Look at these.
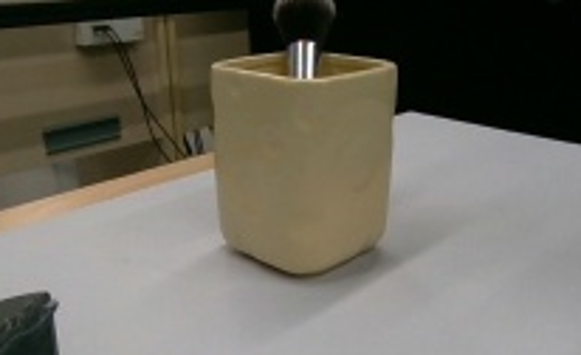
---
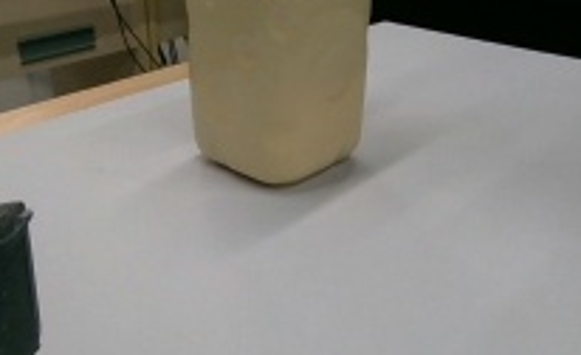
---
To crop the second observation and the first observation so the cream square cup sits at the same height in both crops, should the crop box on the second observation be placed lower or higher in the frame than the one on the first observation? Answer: Higher.
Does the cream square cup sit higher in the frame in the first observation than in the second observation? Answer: No.
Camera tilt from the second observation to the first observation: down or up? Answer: Up.
